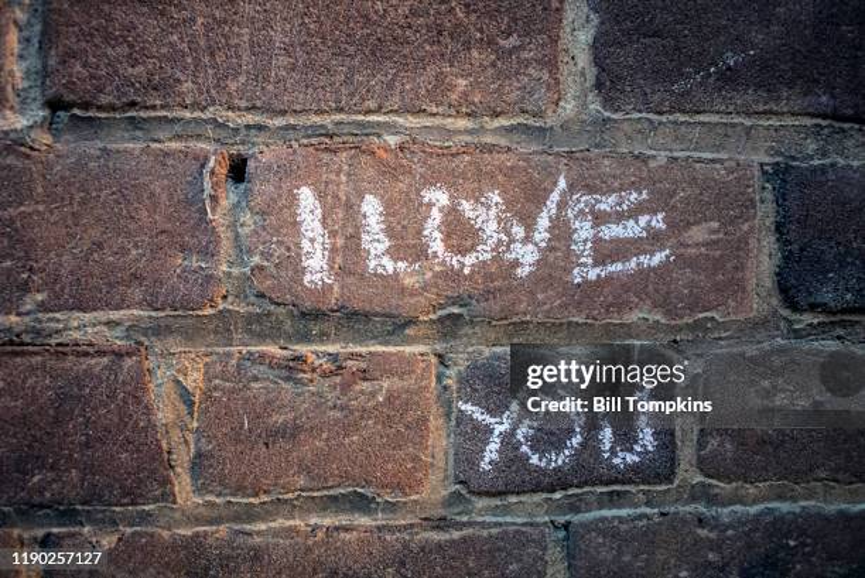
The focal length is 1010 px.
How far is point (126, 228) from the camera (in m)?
0.404
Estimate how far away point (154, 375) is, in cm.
41.1
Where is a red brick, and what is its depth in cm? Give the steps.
Pixel: (525, 192)
Edge pixels: (253, 222), (754, 243)
Apparent span = √((754 − 253)² + (243 − 222)²) = 501 px
Actual span ≈ 20.5 cm
Depth = focal length × actual span ÷ apparent span = 1010 × 20.5 ÷ 501 = 41.3 cm
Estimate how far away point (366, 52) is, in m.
0.407
